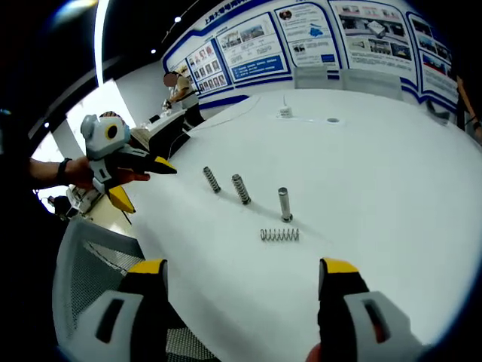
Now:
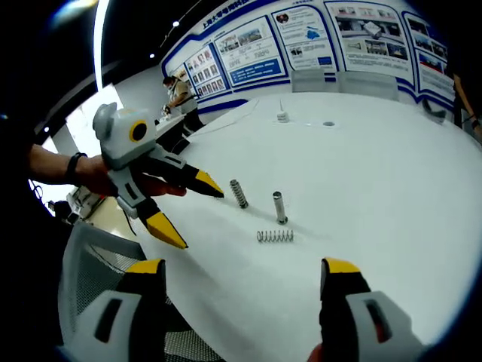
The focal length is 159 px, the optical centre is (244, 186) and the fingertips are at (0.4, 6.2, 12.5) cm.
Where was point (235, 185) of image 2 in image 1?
[237, 180]
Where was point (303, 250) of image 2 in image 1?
[308, 250]
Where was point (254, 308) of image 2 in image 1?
[254, 307]
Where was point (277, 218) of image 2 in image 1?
[282, 215]
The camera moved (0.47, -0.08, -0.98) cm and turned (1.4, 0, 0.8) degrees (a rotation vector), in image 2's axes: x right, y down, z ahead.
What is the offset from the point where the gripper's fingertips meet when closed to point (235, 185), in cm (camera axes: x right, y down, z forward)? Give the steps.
Same point in image 1: (237, 180)
Lens distortion: small
Corrected for the turn = (237, 180) rotated by (-1.4, 0, -0.8) degrees = (237, 184)
Disparity in x = 237 - 235 = 2 px, too small to triangulate
Estimated depth ~ 25.3 cm
Right of the camera = (x - centre x) * depth / focal length = (235 - 244) * 25.3 / 159 = -1.4 cm
Down from the camera = (y - centre y) * depth / focal length = (185 - 186) * 25.3 / 159 = -0.2 cm
From the fingertips = (right, down, depth) - fingertips = (-1.4, -0.2, 25.3) - (0.4, 6.2, 12.5) = (-1.8, -6.4, 12.8) cm
Would the fingertips close on that exact spot? no
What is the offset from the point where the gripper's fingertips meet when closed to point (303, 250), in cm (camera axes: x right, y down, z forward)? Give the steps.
Same point in image 1: (308, 250)
Lens distortion: too large to triangulate
Estimated depth ~ 18.9 cm
Right of the camera ~ 7.9 cm
Down from the camera ~ 8.5 cm
From the fingertips = (right, down, depth) - fingertips = (7.9, 8.5, 18.9) - (0.4, 6.2, 12.5) = (7.5, 2.3, 6.4) cm
Would the fingertips close on that exact spot? no
